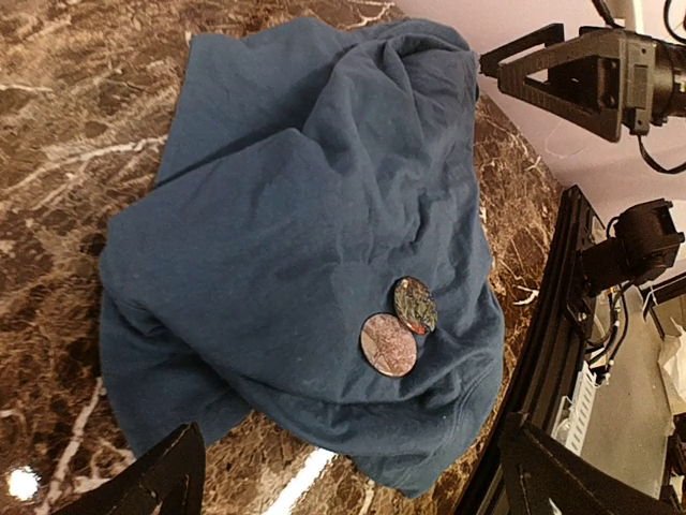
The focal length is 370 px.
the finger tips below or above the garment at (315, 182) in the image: Below.
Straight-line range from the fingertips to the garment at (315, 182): 0.144 m.
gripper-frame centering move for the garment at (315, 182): Left: 0.015 m, then up: 0.042 m.
